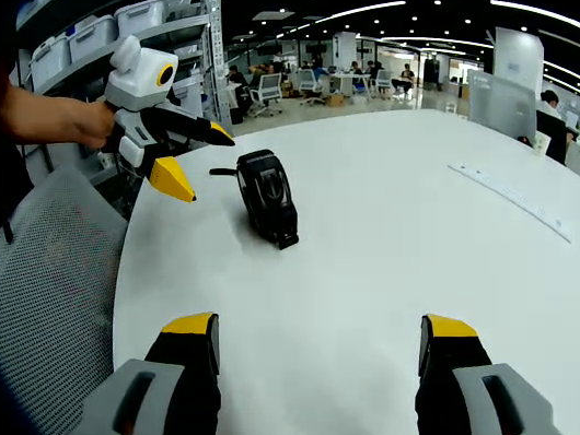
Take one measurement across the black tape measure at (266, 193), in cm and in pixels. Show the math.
Actual span ≈ 10.3 cm
Endpoints: (238, 158), (296, 230)
Apparent span = √((296 - 238)² + (230 - 158)²) = 92 px
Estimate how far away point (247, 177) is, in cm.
23.8
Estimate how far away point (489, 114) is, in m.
0.867
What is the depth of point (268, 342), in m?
0.153
